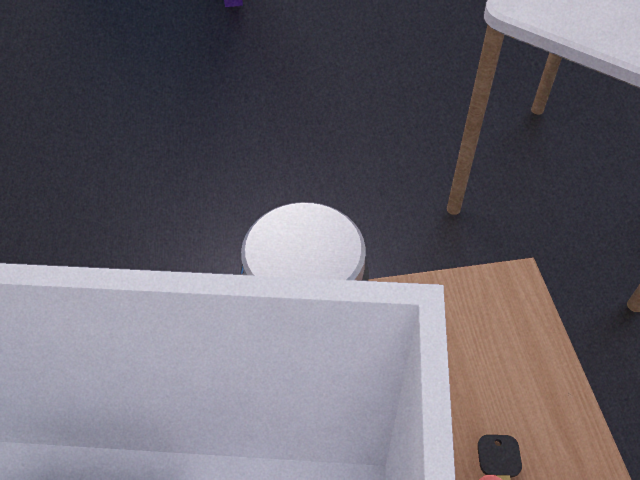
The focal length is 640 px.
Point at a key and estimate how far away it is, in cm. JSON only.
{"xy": [499, 456], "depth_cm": 35.6}
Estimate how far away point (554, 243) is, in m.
1.260
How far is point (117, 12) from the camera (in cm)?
176.1
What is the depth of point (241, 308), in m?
0.232
